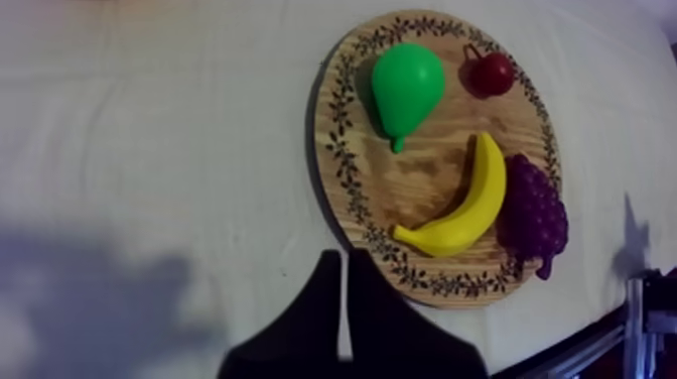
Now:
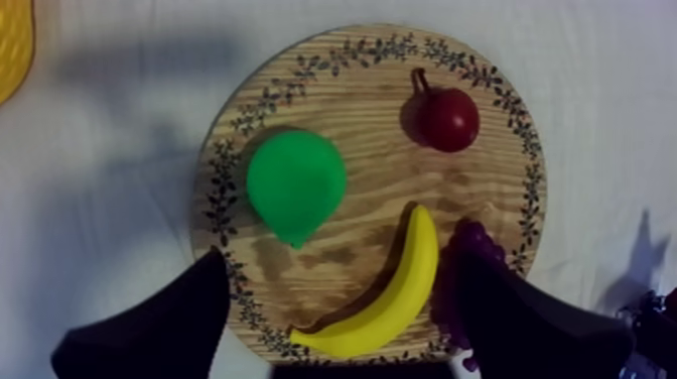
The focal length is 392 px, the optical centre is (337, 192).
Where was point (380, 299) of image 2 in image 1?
[465, 203]
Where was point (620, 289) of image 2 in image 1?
[623, 260]
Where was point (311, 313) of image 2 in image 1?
[407, 219]
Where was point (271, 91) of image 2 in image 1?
[380, 32]
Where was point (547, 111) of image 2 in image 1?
[545, 98]
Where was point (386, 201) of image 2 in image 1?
[456, 130]
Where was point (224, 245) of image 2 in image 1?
[340, 134]
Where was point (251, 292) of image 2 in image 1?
[359, 184]
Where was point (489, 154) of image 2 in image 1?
[516, 113]
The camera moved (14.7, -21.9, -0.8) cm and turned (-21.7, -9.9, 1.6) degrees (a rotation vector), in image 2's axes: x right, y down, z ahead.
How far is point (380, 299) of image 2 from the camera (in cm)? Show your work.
Match in image 1: (465, 203)
Lens distortion: small
Corrected for the turn = (465, 203) rotated by (21.7, 9.9, -1.6) degrees = (556, 37)
Shift in y = 37 - 299 = -262 px
Pixels from centre = 37 - 192 = -155 px
Depth = (focal length · move down - pixels from centre · move ahead) / shift = (392 · (-21.9) - (-155) · (-0.8)) / (-262) = (-8584.8 - 124) / (-262) = -8708.8 / (-262) = 33.2 cm
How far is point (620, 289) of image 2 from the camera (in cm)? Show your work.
Match in image 1: (623, 260)
Lens distortion: too large to triangulate
Depth by eye ≈ 42.0 cm
